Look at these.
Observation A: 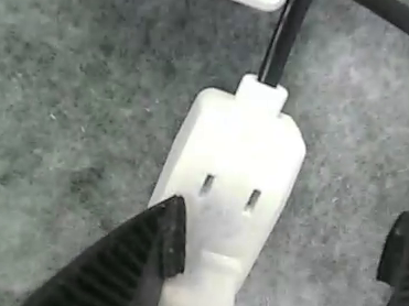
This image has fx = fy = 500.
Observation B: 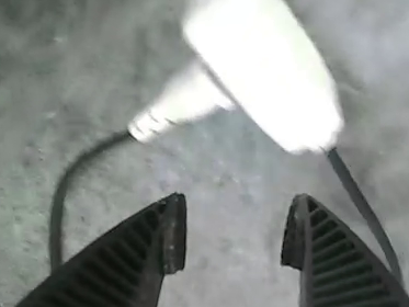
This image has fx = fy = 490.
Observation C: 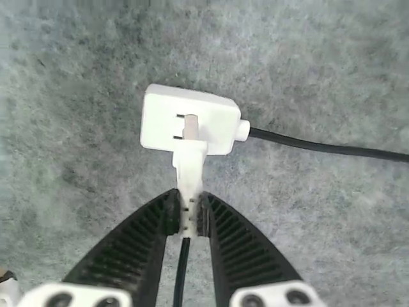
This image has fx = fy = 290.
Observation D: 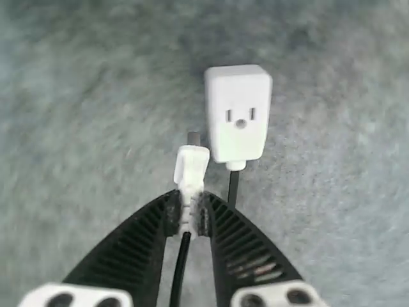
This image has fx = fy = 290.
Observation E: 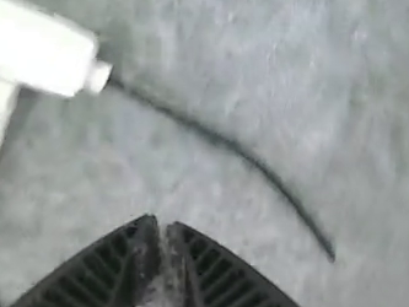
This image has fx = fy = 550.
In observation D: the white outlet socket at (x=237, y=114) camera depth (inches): 5.8
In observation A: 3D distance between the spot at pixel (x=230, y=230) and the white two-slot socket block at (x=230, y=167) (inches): 0.6
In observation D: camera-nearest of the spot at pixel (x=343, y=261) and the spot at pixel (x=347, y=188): spot at pixel (x=347, y=188)
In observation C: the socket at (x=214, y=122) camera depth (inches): 5.8
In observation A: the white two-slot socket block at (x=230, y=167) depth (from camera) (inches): 4.6
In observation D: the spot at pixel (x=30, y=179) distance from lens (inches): 6.4
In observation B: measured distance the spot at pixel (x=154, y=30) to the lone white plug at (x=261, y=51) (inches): 1.5
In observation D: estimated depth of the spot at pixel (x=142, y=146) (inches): 6.6
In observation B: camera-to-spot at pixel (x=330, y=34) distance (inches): 5.8
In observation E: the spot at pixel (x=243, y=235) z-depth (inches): 10.0
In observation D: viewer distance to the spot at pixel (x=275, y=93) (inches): 6.8
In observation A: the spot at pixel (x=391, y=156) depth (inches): 5.4
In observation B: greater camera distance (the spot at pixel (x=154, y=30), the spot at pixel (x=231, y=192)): spot at pixel (x=231, y=192)
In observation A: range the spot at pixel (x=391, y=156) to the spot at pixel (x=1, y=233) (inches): 4.4
